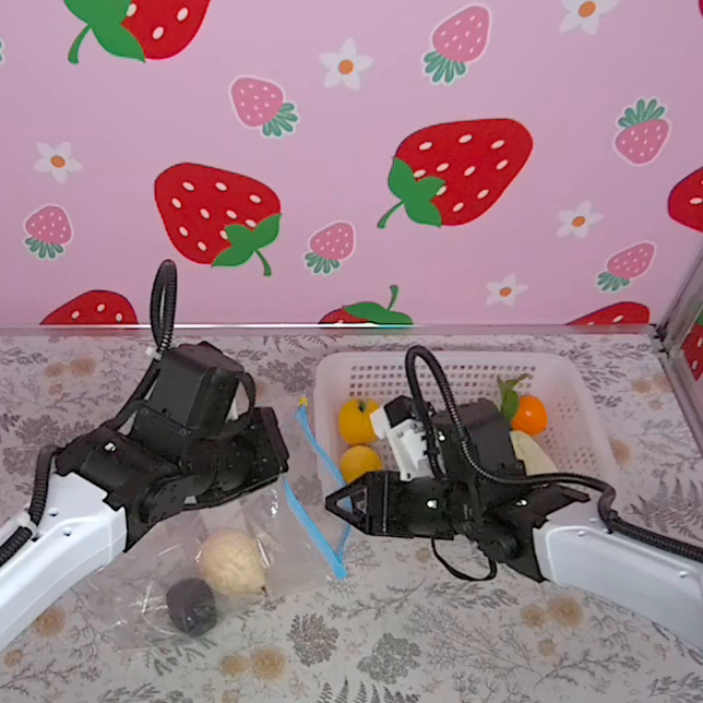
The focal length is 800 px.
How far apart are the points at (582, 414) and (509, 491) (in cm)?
34.7
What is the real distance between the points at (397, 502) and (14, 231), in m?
0.680
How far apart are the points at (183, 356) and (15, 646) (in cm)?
49.6
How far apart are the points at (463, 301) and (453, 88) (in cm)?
35.3
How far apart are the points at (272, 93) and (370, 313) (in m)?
0.398
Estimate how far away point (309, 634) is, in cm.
93.1
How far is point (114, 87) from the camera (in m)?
0.985
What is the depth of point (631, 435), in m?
1.114
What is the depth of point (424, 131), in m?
1.025
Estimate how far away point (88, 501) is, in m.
0.545
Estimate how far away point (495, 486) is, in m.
0.723
